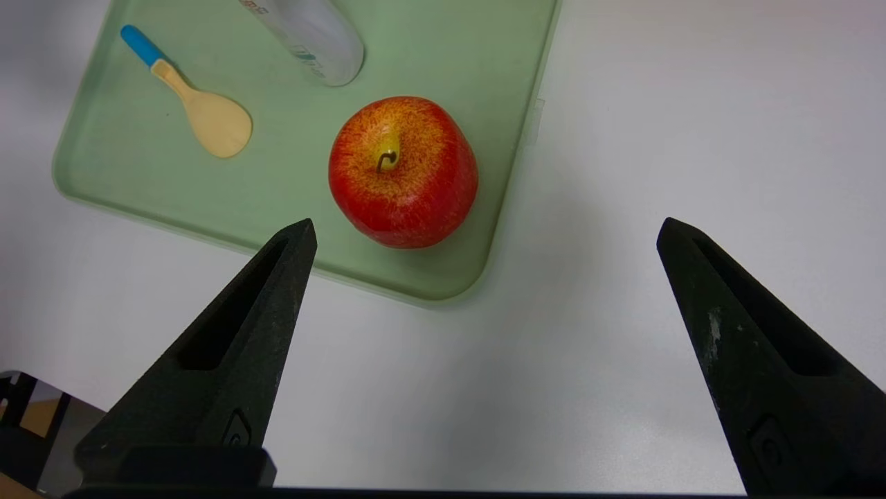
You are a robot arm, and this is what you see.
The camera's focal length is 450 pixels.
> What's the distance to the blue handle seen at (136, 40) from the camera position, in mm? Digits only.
368
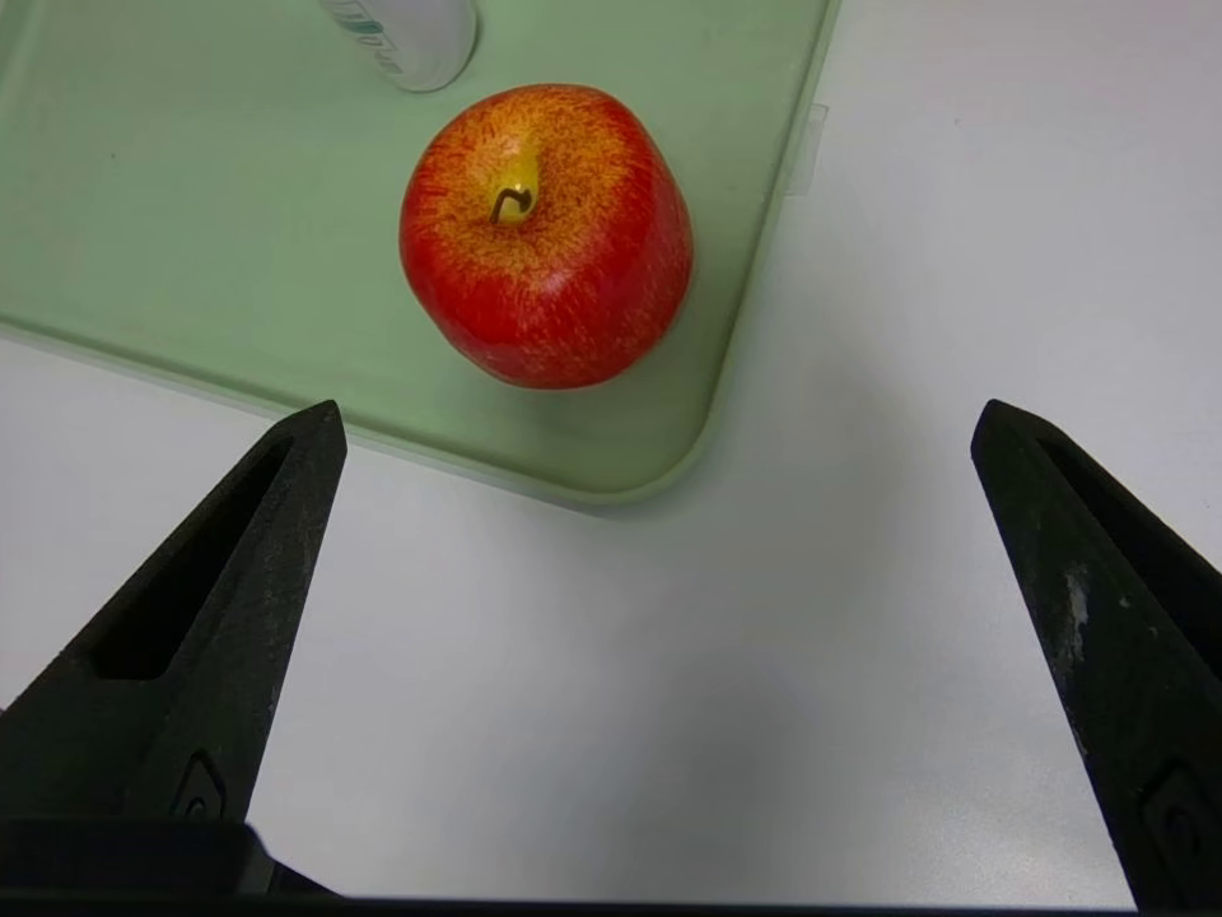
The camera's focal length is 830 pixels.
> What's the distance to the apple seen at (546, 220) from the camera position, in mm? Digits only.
200
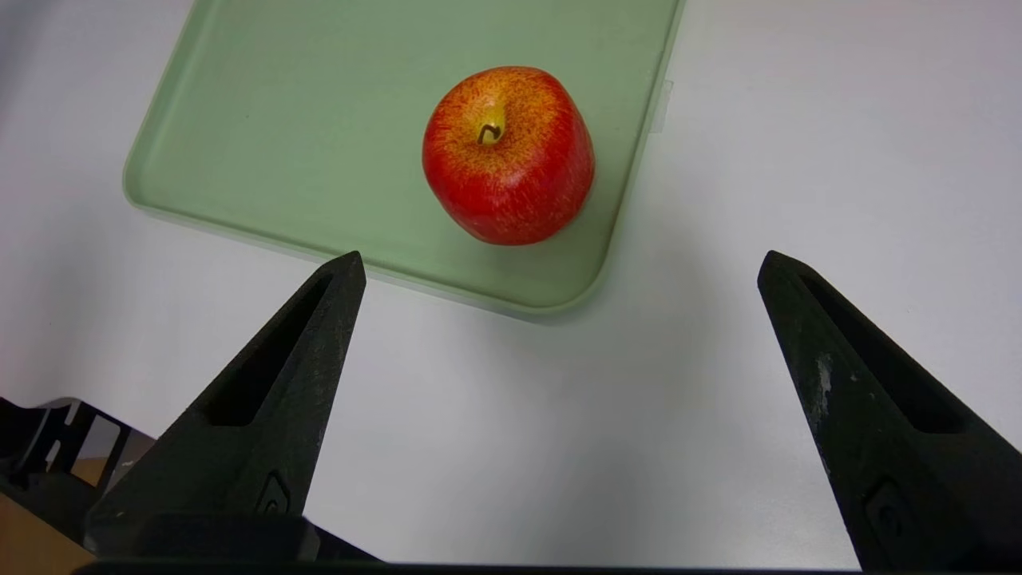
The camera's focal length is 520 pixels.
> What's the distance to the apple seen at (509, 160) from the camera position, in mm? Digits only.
211
